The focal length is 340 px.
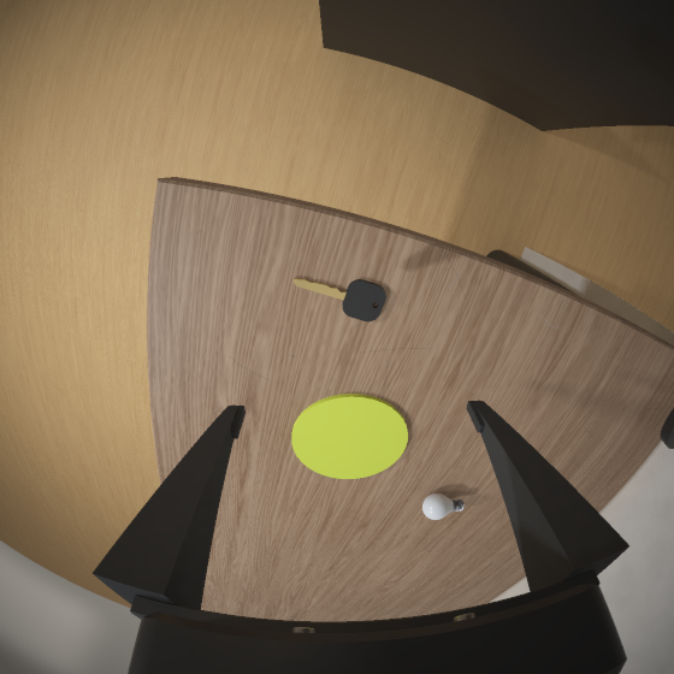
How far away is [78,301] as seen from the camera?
0.916m

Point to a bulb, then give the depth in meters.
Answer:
(441, 506), 0.278 meters

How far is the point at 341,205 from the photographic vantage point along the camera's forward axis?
0.814 meters

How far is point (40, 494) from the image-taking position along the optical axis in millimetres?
1522

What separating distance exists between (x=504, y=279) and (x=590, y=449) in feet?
0.807

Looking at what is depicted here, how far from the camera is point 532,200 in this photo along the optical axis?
79.2 centimetres

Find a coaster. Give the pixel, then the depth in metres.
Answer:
[349,436], 0.255 metres

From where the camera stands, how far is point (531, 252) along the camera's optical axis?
821 mm

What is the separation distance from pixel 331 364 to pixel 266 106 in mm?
766

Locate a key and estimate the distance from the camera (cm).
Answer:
[352, 297], 20.4 cm

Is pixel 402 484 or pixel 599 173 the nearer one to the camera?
pixel 402 484

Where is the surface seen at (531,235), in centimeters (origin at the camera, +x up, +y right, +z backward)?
(29.3, 55.9, -83.9)

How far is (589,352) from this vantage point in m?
0.228

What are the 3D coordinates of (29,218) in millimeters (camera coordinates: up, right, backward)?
(403, -1047, -770)

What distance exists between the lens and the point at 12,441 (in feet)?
4.215

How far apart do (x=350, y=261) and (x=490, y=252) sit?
2.668ft

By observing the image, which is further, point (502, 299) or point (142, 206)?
point (142, 206)

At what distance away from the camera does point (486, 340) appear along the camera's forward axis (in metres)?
0.222

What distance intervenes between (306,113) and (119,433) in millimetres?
1355

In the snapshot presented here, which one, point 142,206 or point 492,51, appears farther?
point 142,206
